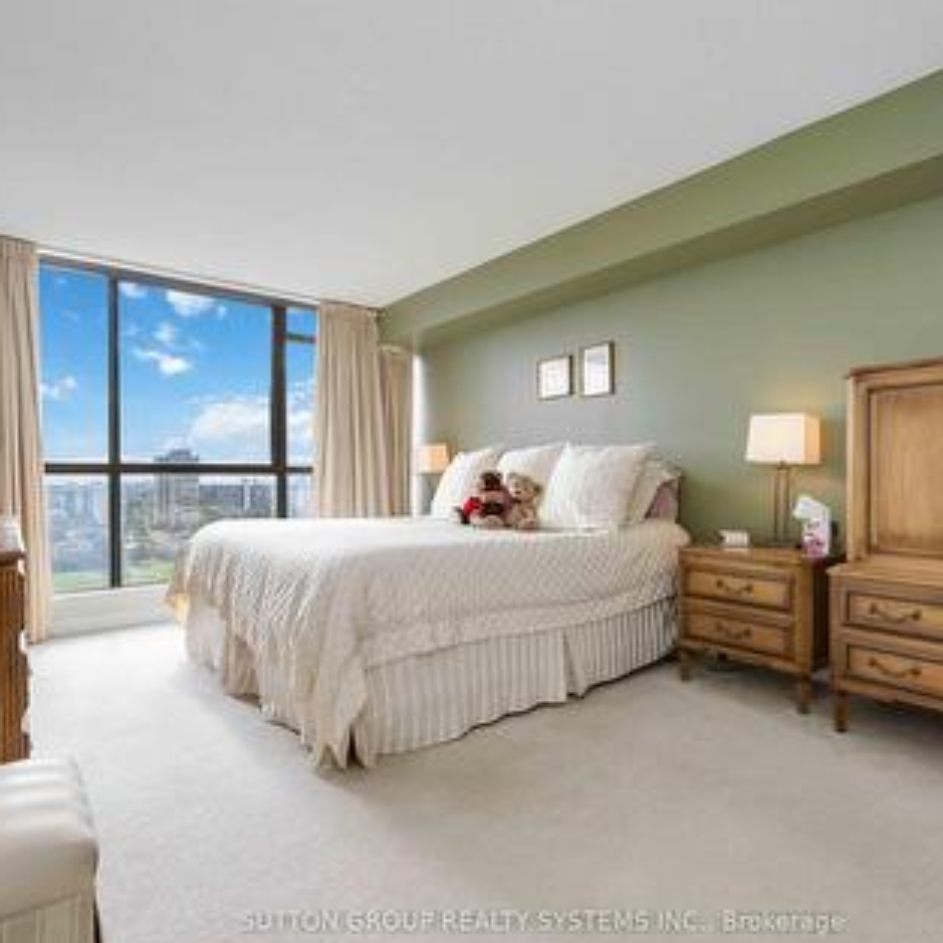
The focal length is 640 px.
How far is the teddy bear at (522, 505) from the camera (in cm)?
366.3
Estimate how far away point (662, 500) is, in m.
3.756
